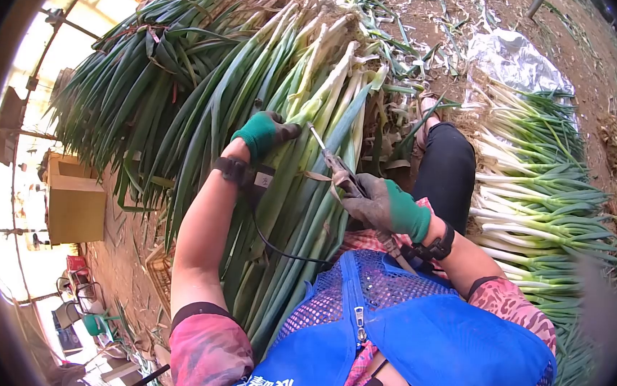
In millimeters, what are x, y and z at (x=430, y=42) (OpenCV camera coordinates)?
(590, -756, 784)

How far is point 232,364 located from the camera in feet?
0.531

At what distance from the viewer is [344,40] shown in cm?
57.7

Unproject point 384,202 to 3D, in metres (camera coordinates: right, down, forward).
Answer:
(0.108, 0.014, 0.305)

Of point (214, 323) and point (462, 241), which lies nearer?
point (214, 323)

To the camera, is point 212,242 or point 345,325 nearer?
point 345,325

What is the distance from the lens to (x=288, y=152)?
0.423m

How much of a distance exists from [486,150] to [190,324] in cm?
94.4

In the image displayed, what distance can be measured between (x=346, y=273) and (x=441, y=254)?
0.155 meters

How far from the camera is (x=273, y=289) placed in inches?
14.04

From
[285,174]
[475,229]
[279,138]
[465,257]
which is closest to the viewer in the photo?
[465,257]

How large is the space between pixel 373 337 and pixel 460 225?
13.16 inches

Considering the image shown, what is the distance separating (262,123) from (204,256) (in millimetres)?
225

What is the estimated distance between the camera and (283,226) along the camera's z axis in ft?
1.327

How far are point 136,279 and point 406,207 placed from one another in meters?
1.923

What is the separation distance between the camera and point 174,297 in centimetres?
23.4

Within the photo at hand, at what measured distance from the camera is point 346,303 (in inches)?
9.27

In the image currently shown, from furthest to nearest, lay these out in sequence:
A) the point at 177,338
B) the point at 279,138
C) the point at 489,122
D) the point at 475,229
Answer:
the point at 489,122, the point at 475,229, the point at 279,138, the point at 177,338

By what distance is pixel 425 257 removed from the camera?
32.0 centimetres

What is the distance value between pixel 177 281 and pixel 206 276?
0.150ft

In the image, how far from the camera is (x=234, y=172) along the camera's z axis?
0.310 m

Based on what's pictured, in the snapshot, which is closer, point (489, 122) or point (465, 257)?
point (465, 257)

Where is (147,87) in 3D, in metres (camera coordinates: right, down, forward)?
(-0.445, -0.282, 0.433)
